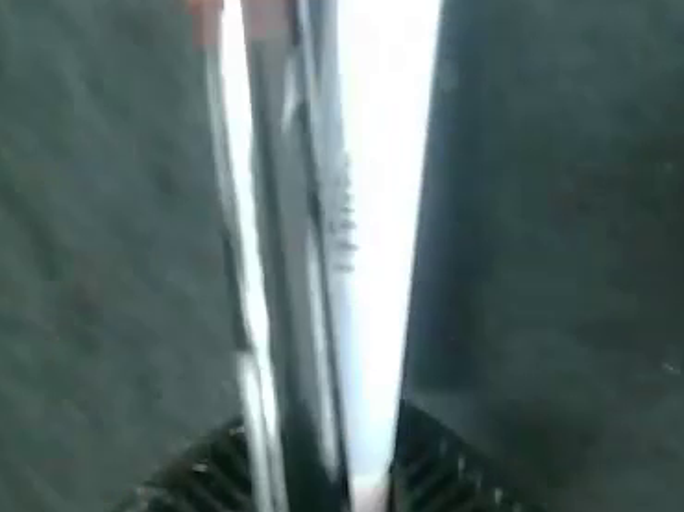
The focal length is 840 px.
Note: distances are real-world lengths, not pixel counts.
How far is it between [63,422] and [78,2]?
73 mm

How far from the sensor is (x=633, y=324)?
12.3 cm

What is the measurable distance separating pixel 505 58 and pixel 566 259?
0.102ft

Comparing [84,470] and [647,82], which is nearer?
[647,82]

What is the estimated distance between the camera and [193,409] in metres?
0.142

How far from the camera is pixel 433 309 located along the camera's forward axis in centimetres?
12.6

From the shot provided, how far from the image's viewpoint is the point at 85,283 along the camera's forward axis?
131 mm

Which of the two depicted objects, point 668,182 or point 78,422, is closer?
point 668,182

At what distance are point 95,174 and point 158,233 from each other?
0.039 feet

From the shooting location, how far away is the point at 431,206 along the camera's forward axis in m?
0.118

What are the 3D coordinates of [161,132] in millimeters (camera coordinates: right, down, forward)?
(-24, -17, 117)

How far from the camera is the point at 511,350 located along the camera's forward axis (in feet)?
0.420

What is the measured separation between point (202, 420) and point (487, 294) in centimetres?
5.4

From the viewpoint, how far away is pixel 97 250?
128mm

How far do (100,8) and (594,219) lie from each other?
0.070 m

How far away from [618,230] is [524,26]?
3.2cm

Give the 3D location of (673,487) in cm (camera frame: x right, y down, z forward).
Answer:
(5.6, 3.9, 13.9)

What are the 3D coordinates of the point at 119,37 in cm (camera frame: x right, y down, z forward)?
(-2.8, -2.8, 11.1)

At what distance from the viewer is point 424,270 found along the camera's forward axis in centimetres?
12.3

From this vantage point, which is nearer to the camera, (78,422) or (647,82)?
(647,82)

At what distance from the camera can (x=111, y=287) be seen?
131mm
